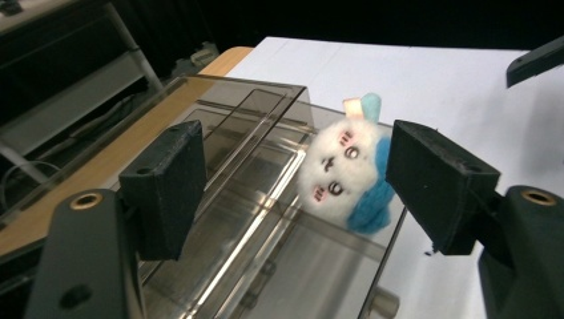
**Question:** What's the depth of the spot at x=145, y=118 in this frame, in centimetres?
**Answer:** Depth: 26 centimetres.

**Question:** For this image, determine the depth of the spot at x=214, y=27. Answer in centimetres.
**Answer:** Around 126 centimetres.

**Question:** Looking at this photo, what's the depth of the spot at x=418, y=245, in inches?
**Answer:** 9 inches or so.

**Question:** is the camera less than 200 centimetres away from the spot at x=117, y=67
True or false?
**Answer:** True.

